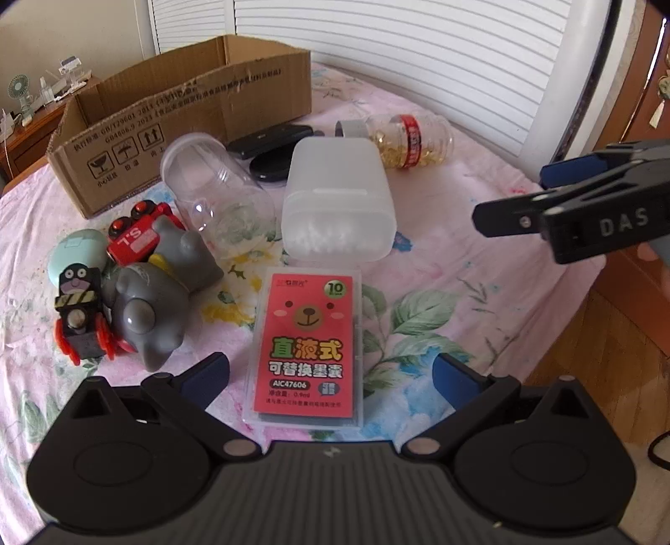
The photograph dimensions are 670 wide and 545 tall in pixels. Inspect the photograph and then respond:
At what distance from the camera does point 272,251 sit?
198mm

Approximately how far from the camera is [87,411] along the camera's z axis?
0.065 meters

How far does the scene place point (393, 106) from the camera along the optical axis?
0.319m

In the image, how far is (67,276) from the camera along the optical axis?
0.395ft

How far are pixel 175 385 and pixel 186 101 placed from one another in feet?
0.742

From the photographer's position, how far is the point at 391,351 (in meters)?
0.161

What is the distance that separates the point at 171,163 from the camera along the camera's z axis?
0.189m

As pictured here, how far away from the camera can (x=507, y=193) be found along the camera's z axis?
0.239m

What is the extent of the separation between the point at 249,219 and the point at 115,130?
5.50 inches

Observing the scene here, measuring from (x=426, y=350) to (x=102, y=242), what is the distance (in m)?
0.227

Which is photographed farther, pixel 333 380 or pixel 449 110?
pixel 449 110

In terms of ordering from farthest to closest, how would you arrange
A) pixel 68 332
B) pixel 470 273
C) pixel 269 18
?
pixel 269 18
pixel 470 273
pixel 68 332

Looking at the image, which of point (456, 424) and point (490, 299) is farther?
point (490, 299)

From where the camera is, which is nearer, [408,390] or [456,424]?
[456,424]

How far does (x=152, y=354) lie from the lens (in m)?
0.135

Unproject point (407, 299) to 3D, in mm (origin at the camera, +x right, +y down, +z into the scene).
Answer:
(44, 10, 180)

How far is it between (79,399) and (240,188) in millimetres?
138

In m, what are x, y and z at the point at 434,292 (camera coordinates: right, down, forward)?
(0.062, 0.007, 0.182)

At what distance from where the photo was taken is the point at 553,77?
27.7 centimetres

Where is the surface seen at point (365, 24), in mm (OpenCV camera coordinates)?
(60, -458, 416)

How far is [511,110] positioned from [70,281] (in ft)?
1.776

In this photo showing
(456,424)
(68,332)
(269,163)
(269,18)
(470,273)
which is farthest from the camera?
(269,18)

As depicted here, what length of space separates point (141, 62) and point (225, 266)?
1.266 feet
